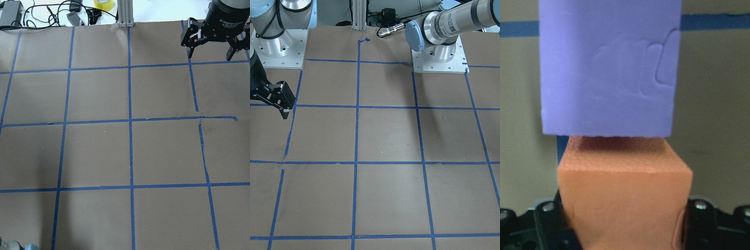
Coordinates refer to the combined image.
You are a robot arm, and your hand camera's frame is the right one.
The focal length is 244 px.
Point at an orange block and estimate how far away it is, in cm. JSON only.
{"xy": [624, 200], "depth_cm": 10.3}
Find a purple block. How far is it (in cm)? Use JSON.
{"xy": [609, 67], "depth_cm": 9.8}
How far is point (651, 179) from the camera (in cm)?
10.0
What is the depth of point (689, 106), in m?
0.16
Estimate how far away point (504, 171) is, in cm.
18.0
